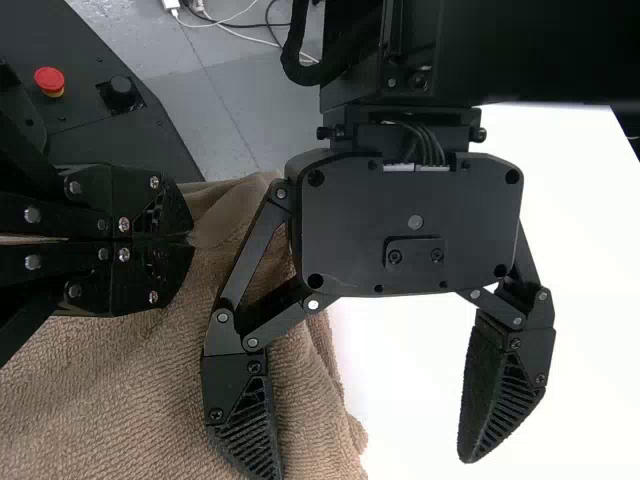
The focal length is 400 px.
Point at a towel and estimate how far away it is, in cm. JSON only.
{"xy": [300, 400], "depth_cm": 17.9}
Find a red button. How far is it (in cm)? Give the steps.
Pixel: (50, 80)
Endpoints: (49, 66), (49, 96)
Apparent span = 96 - 66 = 30 px
Physical span ≈ 4.7 cm
Distance from the camera = focal length · physical span / apparent span = 400 · 4.7 / 30 = 62.7 cm
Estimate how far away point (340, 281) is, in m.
0.147
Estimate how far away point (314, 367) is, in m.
0.186
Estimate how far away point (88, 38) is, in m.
0.702
